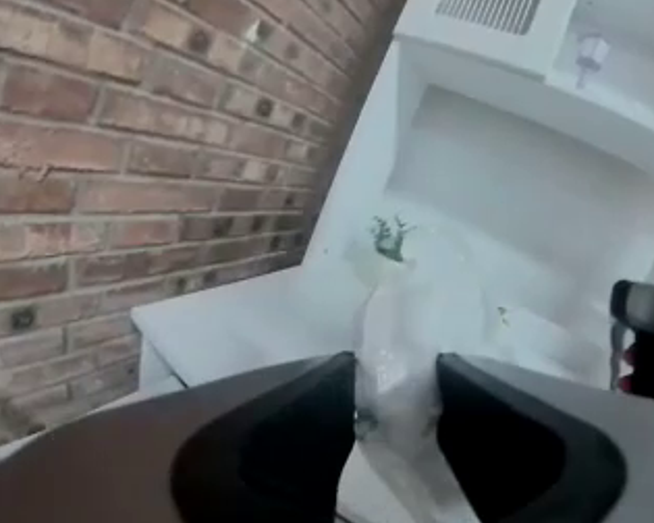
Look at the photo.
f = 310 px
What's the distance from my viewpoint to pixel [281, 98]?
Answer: 547 millimetres
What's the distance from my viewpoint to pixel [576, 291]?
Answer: 646 millimetres
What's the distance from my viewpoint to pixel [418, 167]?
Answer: 789 millimetres
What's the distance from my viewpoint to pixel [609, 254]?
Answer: 580 millimetres
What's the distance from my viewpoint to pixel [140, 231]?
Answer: 472 millimetres
